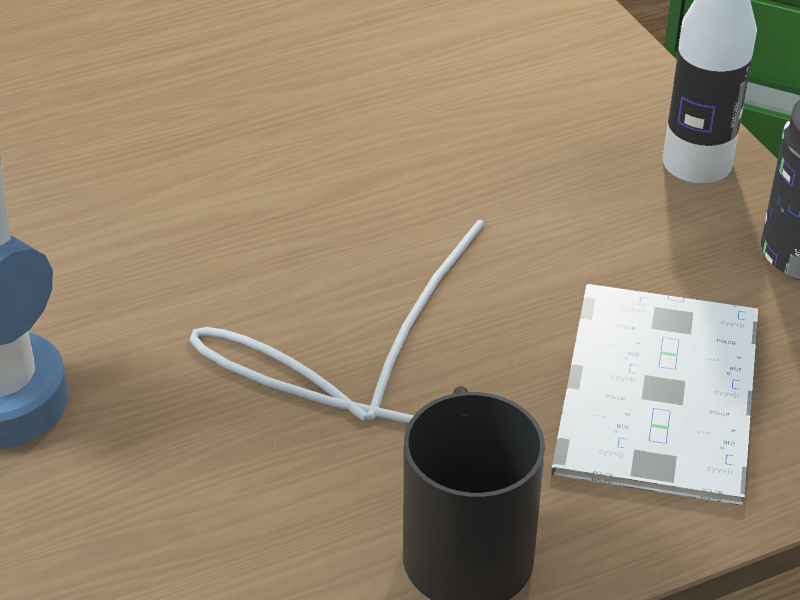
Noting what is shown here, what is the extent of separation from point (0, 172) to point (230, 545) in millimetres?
291

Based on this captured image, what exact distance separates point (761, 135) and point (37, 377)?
55.61 inches

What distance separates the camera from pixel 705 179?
138.5 centimetres

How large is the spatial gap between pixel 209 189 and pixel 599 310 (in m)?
0.353

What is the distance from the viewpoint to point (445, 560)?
1030mm

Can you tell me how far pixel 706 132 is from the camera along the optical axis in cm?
135.1

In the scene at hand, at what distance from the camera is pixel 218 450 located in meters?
1.161

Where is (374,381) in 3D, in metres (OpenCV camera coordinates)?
(-0.019, 0.061, 1.212)

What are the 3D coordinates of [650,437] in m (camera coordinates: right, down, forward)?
(0.179, 0.098, 1.160)

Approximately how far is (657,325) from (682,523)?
18.7 centimetres

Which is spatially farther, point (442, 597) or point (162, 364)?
point (162, 364)

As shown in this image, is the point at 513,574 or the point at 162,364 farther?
the point at 162,364

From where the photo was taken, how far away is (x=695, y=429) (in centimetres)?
116.5

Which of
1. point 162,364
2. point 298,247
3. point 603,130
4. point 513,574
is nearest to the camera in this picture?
point 513,574

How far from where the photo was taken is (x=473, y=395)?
3.429ft

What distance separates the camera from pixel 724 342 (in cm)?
123.1

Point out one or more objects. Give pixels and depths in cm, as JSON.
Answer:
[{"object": "mug", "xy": [466, 525], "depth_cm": 100.2}]

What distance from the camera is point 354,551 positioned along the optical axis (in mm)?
1094
